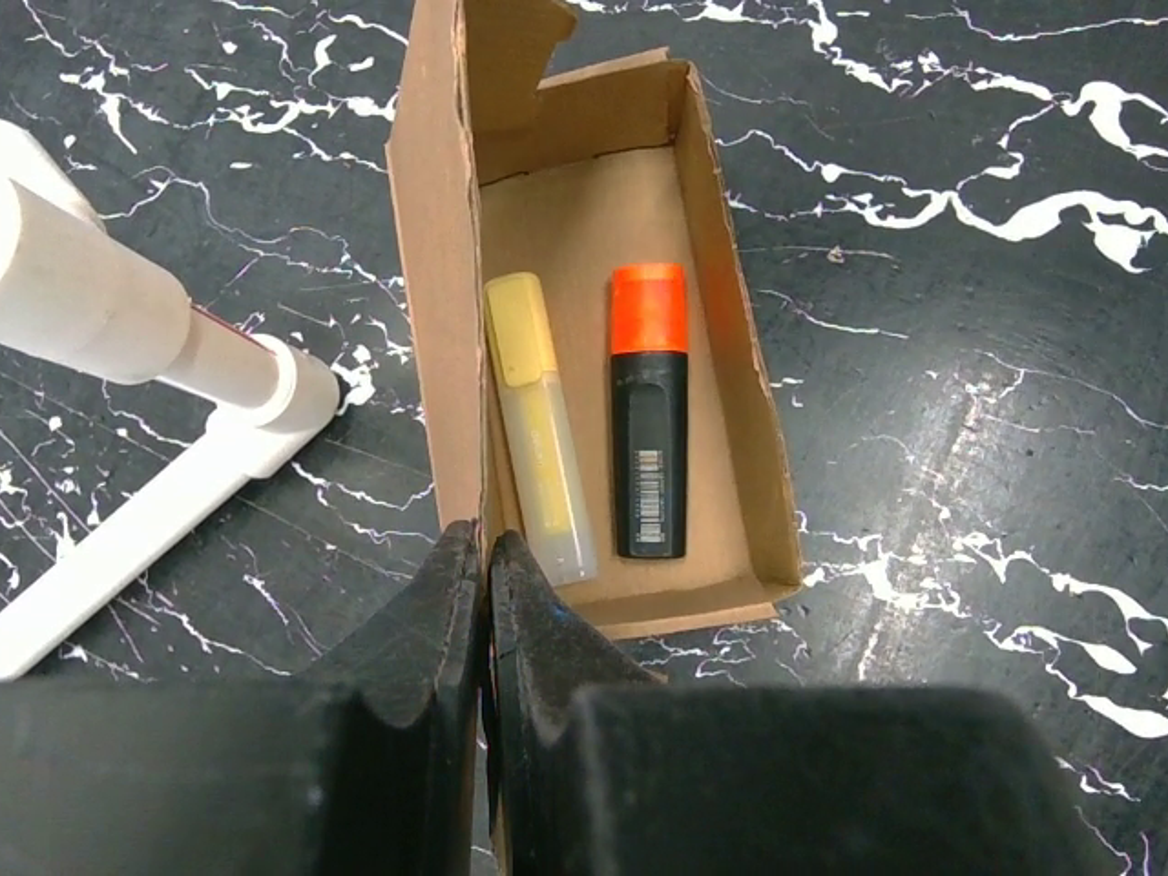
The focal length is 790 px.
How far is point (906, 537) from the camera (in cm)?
27.1
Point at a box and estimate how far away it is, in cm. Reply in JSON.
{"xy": [553, 174], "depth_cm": 31.0}
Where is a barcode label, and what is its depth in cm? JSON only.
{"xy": [650, 457], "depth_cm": 27.7}
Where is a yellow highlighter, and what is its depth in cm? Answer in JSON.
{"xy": [559, 530], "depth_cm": 28.1}
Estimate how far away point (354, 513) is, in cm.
31.7
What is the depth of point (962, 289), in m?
0.28
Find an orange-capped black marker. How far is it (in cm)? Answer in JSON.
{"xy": [650, 305], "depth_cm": 27.8}
